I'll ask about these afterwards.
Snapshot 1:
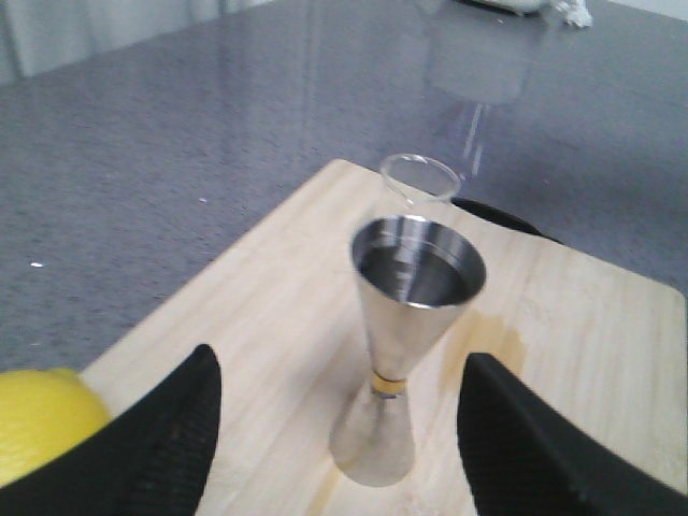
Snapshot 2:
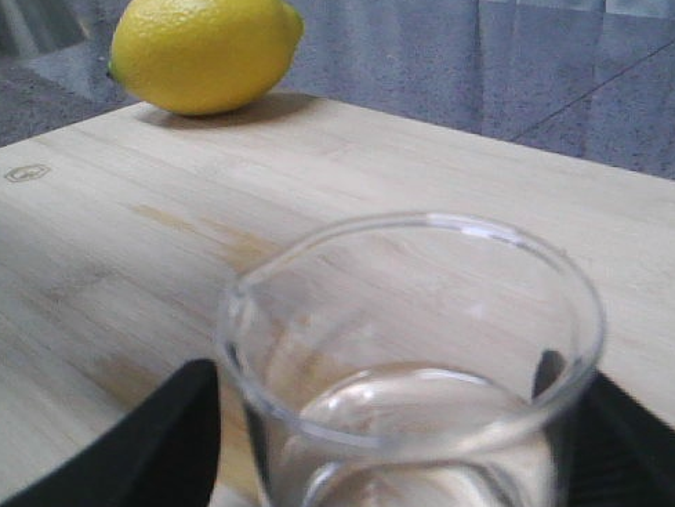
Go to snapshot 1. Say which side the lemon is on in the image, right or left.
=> left
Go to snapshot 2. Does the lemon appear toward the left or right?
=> left
